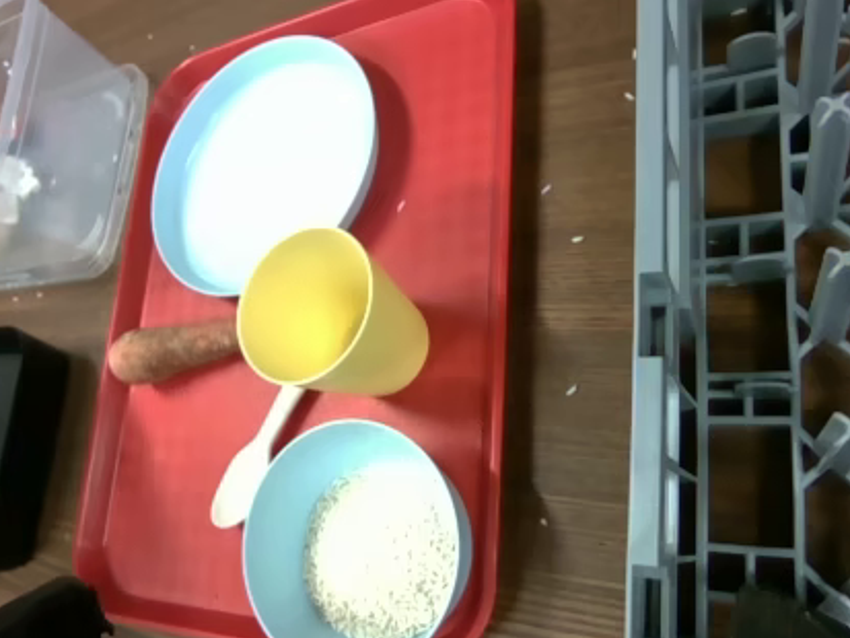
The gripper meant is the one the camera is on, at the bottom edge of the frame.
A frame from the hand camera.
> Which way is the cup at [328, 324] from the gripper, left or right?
left
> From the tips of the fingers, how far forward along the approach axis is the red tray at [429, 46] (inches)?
approx. 15.4 in
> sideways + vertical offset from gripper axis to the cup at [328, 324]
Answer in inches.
1.8 in to the left and 2.2 in down
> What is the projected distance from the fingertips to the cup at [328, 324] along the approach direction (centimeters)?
approx. 26.0 cm
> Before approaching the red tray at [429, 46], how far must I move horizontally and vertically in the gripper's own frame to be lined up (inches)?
0.3 in to the right and 3.2 in up
